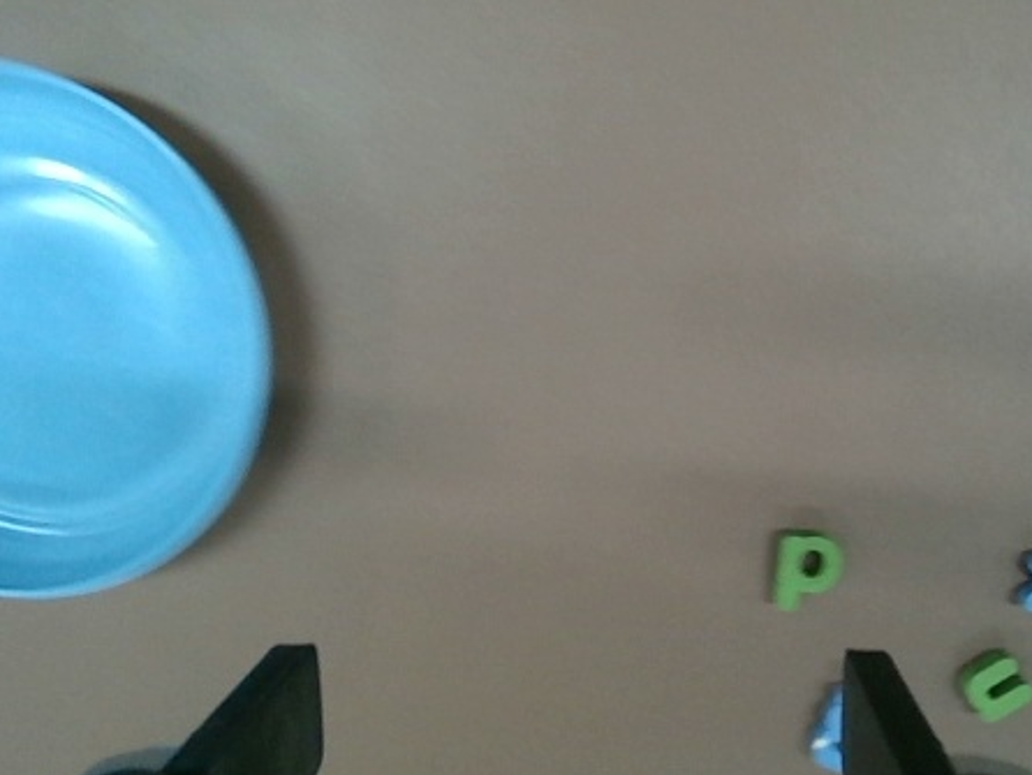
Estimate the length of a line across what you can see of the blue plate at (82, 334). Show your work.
Physical span: about 18.4 cm
Edge pixels: (79, 86), (79, 591)
Span in pixels = 591 - 86 = 505 px
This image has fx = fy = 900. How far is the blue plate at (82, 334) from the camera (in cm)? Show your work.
Depth = focal length * physical span / span in pixels = 900 * 18.4 / 505 = 32.8 cm
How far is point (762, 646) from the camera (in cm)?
37.0
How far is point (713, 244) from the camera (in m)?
0.341
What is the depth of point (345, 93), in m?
0.330
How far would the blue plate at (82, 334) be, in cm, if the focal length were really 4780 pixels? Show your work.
Depth = focal length * physical span / span in pixels = 4780 * 18.4 / 505 = 174.2 cm
